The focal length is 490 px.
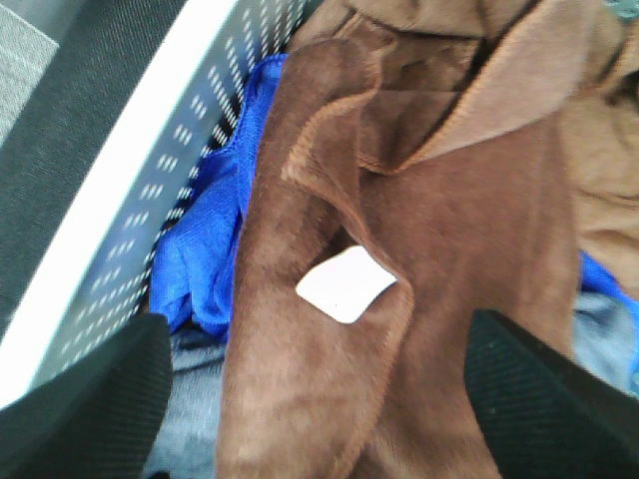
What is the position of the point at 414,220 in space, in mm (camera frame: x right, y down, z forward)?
(41, 1, 209)

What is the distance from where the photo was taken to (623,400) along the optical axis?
79 mm

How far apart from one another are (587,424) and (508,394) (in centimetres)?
2.7

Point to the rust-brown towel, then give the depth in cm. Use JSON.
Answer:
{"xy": [439, 230], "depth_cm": 21.1}

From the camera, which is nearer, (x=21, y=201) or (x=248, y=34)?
(x=248, y=34)

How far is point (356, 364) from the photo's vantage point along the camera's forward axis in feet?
0.656

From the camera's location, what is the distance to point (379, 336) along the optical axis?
0.204 meters

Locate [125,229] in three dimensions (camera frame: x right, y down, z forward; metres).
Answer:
(-0.055, 0.003, 0.142)

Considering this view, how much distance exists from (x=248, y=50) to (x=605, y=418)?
0.483ft

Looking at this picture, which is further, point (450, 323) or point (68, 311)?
point (450, 323)

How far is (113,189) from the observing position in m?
0.126

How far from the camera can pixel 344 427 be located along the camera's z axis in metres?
0.194

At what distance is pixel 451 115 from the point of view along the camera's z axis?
19.8cm

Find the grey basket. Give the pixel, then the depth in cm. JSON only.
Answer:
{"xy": [151, 170], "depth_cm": 13.5}

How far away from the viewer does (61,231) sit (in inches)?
4.93

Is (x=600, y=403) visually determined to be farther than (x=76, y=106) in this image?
No

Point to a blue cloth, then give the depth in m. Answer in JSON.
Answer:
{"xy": [201, 270], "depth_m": 0.196}

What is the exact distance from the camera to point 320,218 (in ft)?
0.637

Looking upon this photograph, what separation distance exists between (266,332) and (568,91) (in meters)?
0.153
